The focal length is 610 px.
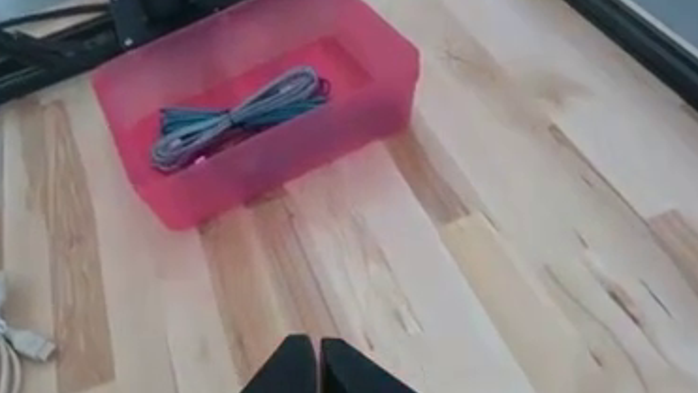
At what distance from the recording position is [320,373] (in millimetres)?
91

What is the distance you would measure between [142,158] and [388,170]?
23.4cm

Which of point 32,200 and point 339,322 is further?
point 32,200

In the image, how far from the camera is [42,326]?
0.458 meters

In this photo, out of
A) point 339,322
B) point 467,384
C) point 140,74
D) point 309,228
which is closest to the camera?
point 467,384

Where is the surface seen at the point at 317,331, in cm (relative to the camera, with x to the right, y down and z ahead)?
(-2.3, 9.7, 43.2)

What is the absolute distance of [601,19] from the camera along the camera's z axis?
0.611 m

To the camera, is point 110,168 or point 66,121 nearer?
point 110,168

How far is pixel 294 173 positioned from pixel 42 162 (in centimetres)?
27.3

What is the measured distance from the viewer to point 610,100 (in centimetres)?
54.8

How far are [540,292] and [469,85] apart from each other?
0.222m

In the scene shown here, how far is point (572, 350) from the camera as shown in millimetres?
406

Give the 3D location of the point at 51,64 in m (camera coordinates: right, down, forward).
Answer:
(-0.334, -0.149, 0.662)

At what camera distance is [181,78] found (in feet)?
2.010

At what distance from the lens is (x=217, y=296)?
46.1 cm

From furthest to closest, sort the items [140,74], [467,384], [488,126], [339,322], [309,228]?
[140,74]
[488,126]
[309,228]
[339,322]
[467,384]

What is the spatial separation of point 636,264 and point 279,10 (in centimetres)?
39.3

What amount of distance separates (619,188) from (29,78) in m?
0.603

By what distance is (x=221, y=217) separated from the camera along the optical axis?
0.513m

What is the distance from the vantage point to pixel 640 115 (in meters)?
0.534

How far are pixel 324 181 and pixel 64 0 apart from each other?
19.81 inches

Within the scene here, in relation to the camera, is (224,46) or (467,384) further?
(224,46)

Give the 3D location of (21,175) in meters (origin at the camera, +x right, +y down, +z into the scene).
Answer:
(-0.330, -0.022, 0.582)
